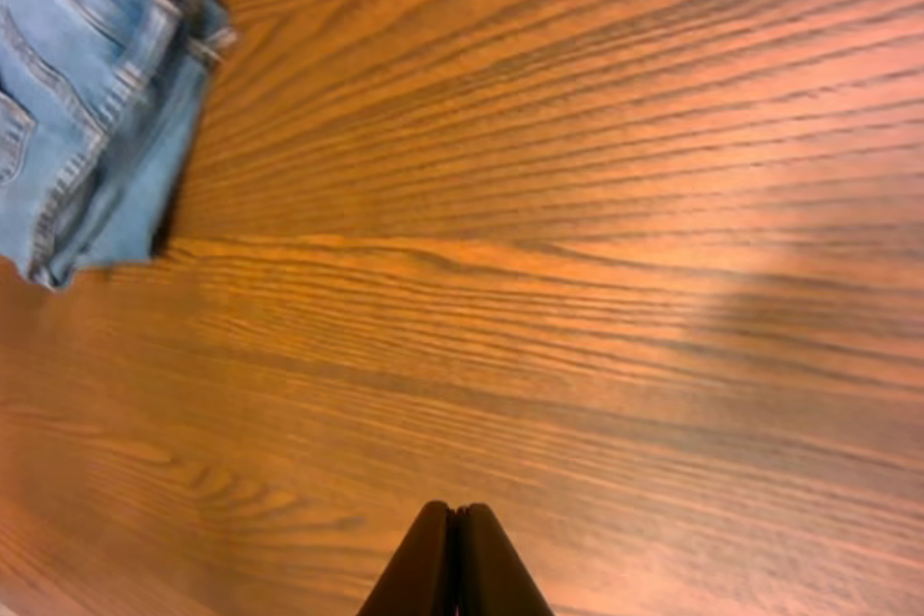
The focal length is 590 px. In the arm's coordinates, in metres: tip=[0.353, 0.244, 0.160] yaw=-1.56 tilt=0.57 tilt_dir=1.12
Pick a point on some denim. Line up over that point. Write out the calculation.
Denim: pixel (58, 77)
Where the gripper would land: (664, 336)
Error right in the picture ≈ -0.371 m
Error up in the picture ≈ 0.134 m
Picture right, in the arm's axes = (cos(yaw), sin(yaw)) = (cos(-1.56), sin(-1.56)) = (0.011, -1.000)
Picture up, in the arm's axes = (-sin(yaw), cos(yaw)) = (1.000, 0.011)
Move = error right × picture right + error up × picture up = -0.371 × (0.011, -1.000) + 0.134 × (1.000, 0.011) = (0.130, 0.372) m
Goal = tip + move = (0.353, 0.244) + (0.130, 0.372) = (0.483, 0.616) m
Distance to move = √(0.130² + 0.372²) = 0.394 m
Lined up to begin with (within 0.02 m)? 0.394 ≥ 0.02, so no
